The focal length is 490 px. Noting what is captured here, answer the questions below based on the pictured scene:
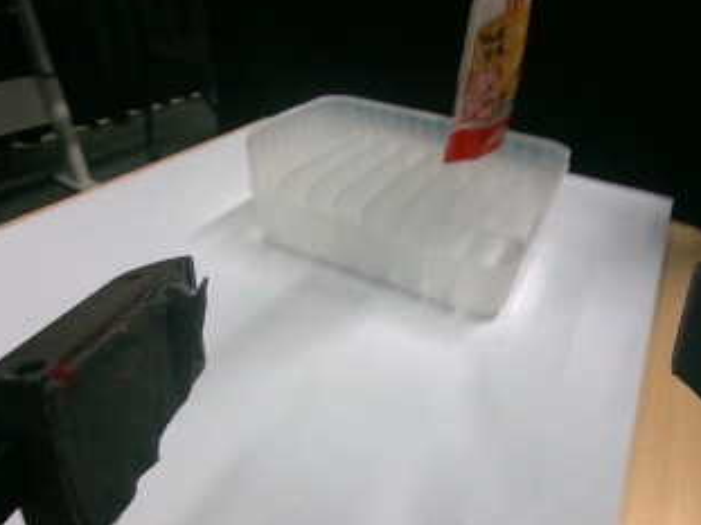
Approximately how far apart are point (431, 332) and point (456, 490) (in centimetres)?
11.3

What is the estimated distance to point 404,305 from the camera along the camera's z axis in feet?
1.167

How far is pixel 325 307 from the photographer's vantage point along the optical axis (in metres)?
0.353

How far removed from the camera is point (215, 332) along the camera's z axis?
0.333m

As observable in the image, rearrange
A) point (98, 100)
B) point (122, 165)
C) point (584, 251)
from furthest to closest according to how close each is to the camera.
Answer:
point (98, 100) → point (122, 165) → point (584, 251)

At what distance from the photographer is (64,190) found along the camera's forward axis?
5.741ft

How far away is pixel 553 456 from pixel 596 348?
0.100 metres

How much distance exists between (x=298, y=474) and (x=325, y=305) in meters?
0.131

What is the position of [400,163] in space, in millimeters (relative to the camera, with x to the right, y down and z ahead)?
(45, -87, 427)

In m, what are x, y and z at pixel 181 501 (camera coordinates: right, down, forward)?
(-0.080, 0.114, 0.239)

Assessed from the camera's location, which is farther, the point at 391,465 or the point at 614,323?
the point at 614,323

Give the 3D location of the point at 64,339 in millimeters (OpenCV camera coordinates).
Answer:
(-37, 10, 67)

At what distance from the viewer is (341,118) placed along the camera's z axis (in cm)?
46.3

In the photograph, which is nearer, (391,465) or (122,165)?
(391,465)

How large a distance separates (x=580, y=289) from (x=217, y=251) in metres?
0.294

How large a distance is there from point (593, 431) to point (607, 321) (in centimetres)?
10.4

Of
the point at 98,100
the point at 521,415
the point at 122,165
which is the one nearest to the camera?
the point at 521,415

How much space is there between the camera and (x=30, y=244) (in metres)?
0.414

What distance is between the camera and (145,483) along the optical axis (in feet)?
0.810

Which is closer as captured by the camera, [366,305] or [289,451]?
[289,451]

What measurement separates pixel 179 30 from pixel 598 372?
2285mm

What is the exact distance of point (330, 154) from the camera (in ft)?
1.393

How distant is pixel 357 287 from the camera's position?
372mm
